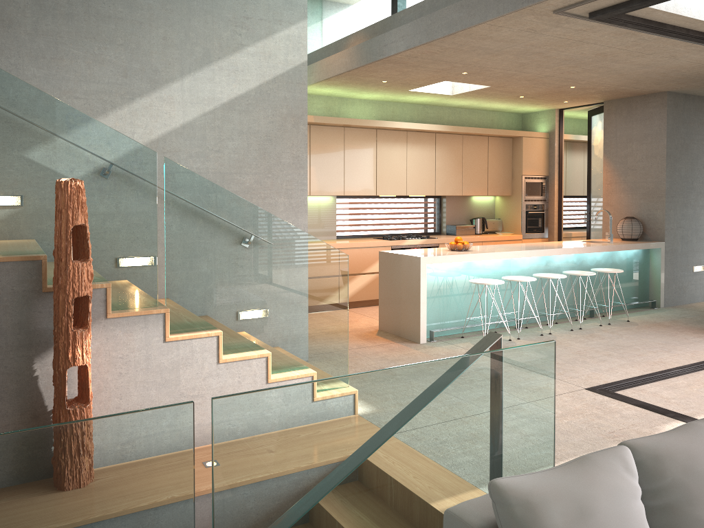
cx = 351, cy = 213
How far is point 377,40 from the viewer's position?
637cm

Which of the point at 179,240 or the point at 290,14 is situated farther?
the point at 290,14

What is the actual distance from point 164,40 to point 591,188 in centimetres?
751

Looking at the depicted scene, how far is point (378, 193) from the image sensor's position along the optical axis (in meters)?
8.66

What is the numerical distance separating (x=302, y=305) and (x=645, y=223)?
6307mm

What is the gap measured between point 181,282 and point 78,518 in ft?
7.48

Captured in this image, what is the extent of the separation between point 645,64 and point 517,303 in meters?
3.00

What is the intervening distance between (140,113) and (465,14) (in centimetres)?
281

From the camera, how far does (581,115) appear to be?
35.4 ft

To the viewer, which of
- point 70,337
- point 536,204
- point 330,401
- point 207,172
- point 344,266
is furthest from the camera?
point 536,204

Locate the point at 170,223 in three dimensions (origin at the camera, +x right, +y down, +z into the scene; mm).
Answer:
(-1094, 61, 3670)

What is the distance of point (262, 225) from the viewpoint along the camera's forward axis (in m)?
3.96

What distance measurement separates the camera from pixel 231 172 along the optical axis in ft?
17.1

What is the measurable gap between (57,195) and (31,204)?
0.85 feet

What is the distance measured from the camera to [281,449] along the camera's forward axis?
1751 mm

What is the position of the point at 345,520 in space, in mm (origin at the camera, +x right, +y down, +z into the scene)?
(-20, 942, 1863)

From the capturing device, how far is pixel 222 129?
204 inches

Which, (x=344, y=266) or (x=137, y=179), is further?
(x=344, y=266)

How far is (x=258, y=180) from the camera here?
535cm

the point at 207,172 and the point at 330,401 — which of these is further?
the point at 207,172

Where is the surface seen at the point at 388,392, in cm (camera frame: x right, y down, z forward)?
(11, 57, 193)

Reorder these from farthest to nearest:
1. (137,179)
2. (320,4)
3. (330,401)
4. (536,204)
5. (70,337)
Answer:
(536,204), (320,4), (137,179), (70,337), (330,401)

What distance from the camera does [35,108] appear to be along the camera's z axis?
3295 millimetres
